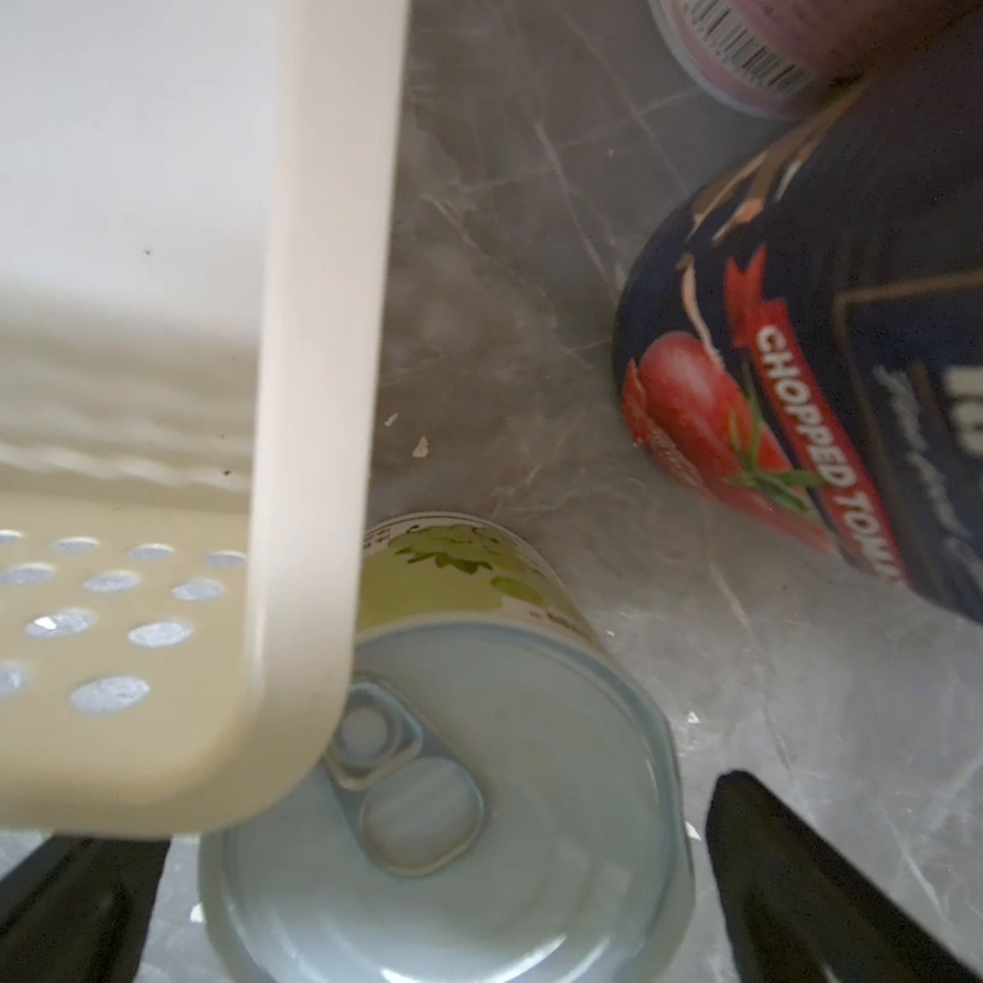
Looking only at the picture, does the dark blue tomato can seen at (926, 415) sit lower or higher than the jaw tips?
higher

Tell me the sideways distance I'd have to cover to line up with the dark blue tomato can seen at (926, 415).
5.4 cm right

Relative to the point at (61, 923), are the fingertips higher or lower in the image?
higher

